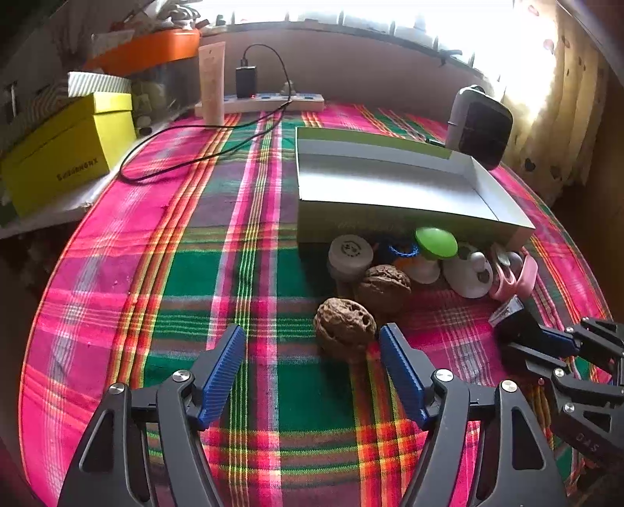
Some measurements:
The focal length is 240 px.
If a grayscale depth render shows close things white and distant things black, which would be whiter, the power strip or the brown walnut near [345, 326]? The brown walnut.
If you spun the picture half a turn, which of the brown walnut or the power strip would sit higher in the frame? The brown walnut.
